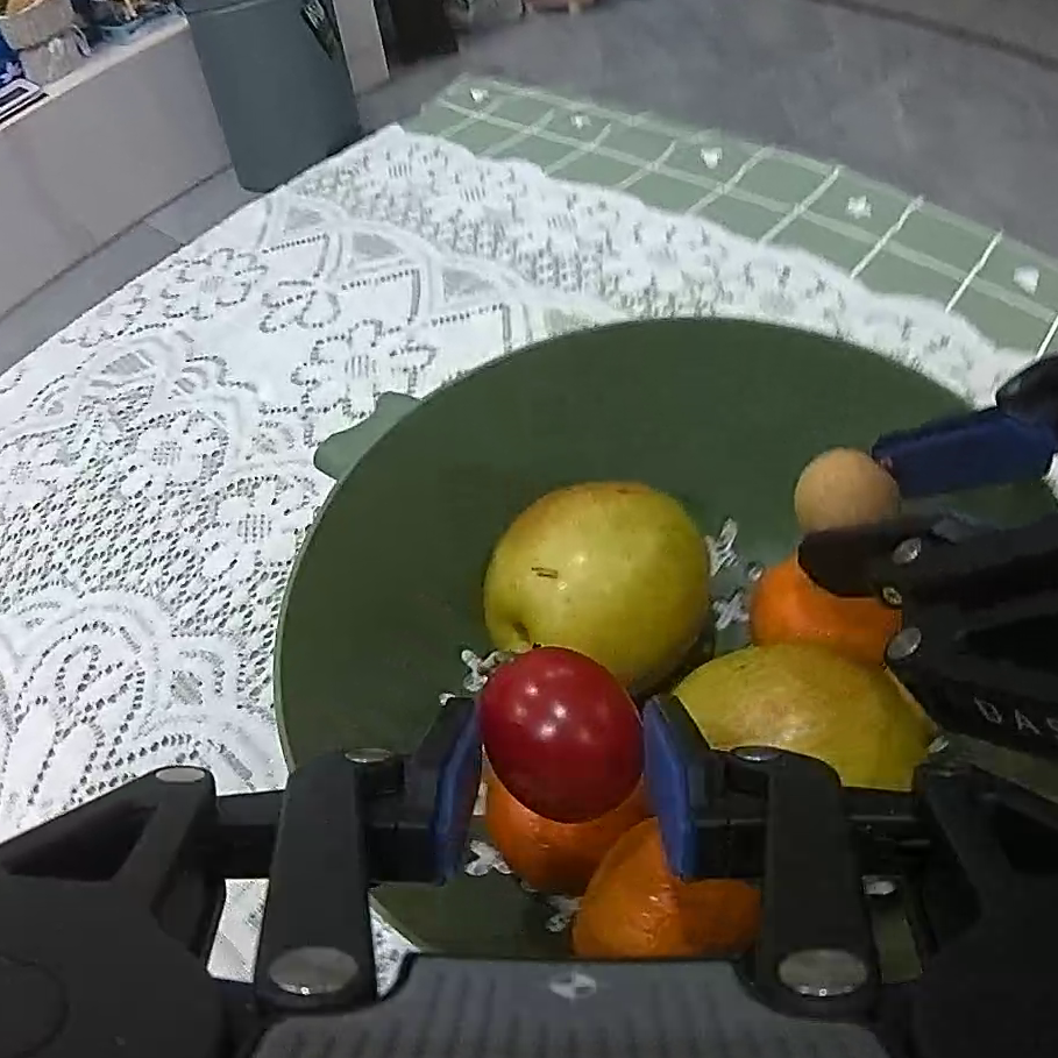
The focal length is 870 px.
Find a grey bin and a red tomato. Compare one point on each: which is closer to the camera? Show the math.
Grey bin: pixel (265, 36), depth ≈ 119.1 cm
Red tomato: pixel (563, 740), depth ≈ 14.8 cm
Comparison: 14.8 < 119.1
Answer: red tomato
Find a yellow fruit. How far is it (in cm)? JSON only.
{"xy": [802, 698], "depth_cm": 19.3}
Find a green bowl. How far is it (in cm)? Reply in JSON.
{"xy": [705, 410], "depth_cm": 26.9}
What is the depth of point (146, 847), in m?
0.076
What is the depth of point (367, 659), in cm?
22.4
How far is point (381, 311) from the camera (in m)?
0.413
